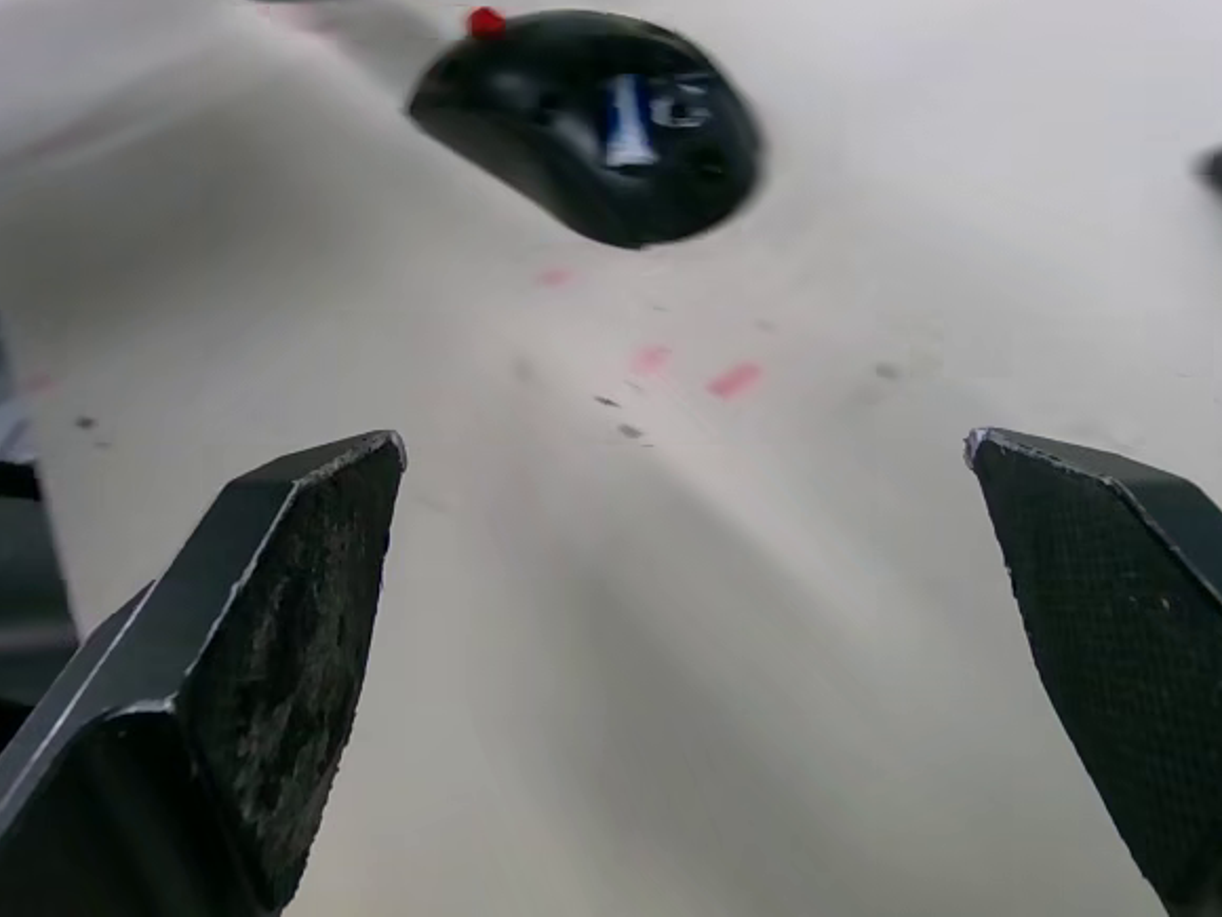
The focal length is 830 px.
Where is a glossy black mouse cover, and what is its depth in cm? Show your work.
Pixel: (599, 114)
Endpoints: (541, 203), (658, 27)
Size in pixels = √((658 - 541)² + (203 - 27)²) = 211 px
True size ≈ 6.1 cm
Distance from the camera = focal length × true size / size in pixels = 830 × 6.1 / 211 = 24.0 cm
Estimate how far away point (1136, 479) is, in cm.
7.4
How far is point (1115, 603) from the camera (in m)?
0.073
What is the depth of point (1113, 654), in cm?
7.3
